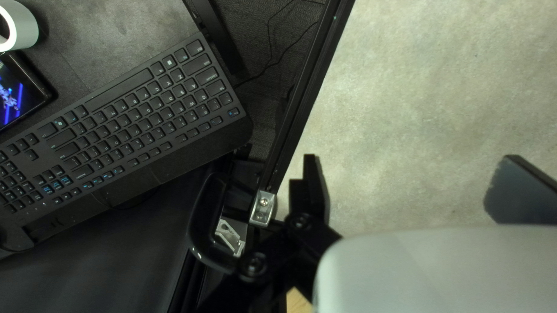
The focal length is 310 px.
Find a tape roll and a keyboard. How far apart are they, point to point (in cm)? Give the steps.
Tape roll: at (18, 16), depth ≈ 38.5 cm
Keyboard: at (171, 102), depth ≈ 44.0 cm
Difference across the image ≈ 19.5 cm
Depth difference = 44.0 − 38.5 = 5.5 cm
Total distance = √(difference across the image² + depth difference²) = √(19.5² + 5.5²) = 20.3 cm
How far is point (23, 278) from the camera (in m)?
0.62
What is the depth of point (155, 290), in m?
0.66
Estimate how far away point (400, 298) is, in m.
0.07
